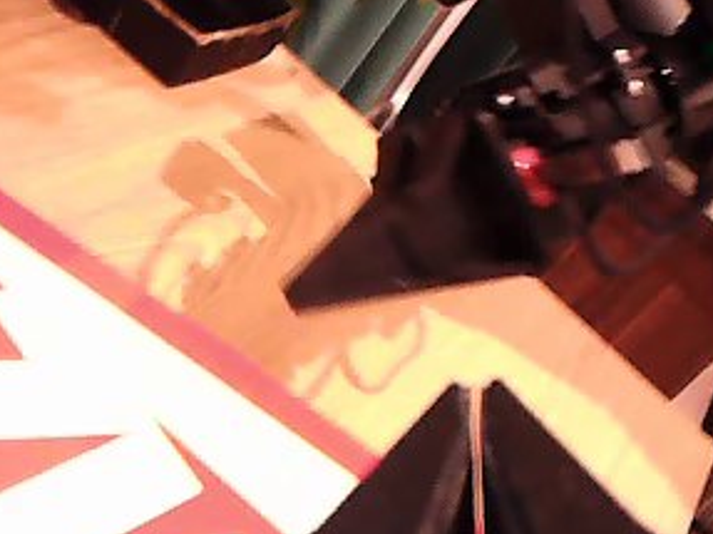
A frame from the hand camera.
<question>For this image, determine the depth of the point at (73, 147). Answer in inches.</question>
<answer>around 22.7in</answer>
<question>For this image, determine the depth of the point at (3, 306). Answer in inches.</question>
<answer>around 18.9in</answer>
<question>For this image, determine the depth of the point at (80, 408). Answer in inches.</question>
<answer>around 18.3in</answer>
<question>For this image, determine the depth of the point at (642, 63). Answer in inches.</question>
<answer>around 16.0in</answer>
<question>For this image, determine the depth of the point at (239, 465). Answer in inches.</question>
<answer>around 19.2in</answer>
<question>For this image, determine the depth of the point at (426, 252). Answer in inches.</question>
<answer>around 15.0in</answer>
